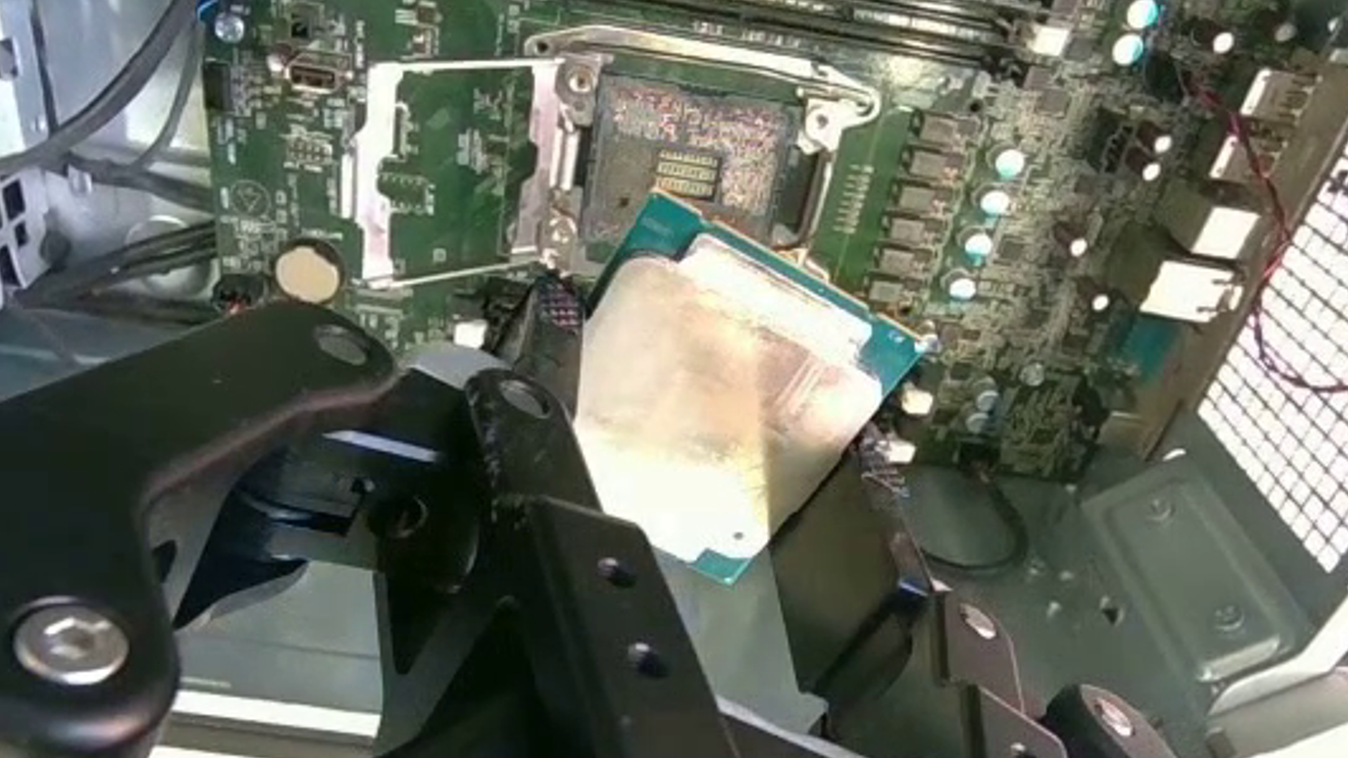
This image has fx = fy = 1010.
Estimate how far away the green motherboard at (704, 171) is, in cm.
30.2
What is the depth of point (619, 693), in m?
0.073
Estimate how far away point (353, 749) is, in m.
0.231
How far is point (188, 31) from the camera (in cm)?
29.1
